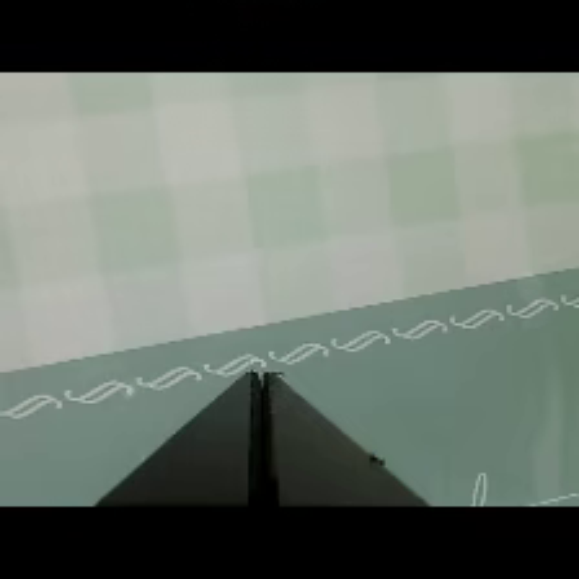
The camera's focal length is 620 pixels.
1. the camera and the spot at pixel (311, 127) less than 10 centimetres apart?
no
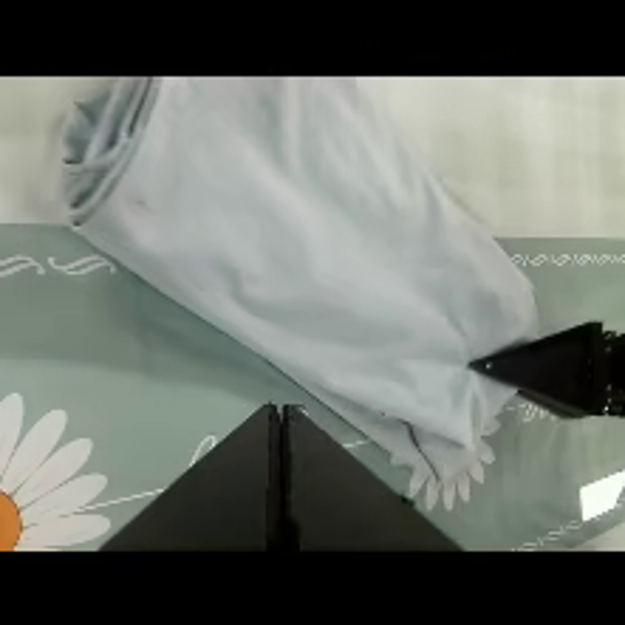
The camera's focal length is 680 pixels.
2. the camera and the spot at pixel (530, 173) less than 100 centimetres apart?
yes
